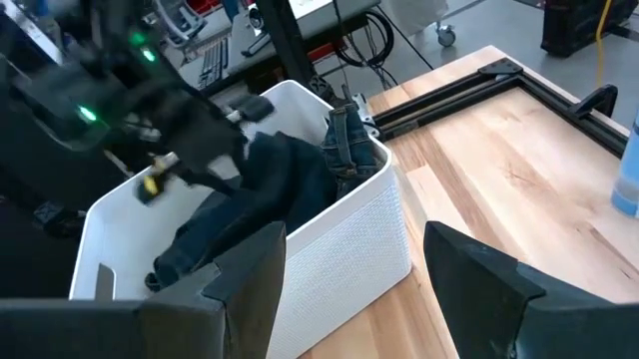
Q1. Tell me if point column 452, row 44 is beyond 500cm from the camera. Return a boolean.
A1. False

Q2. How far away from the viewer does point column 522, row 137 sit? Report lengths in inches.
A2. 21.4in

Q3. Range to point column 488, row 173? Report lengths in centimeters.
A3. 52.2cm

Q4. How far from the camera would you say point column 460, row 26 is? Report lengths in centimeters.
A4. 264.9cm

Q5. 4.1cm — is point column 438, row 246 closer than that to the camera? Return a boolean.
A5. False

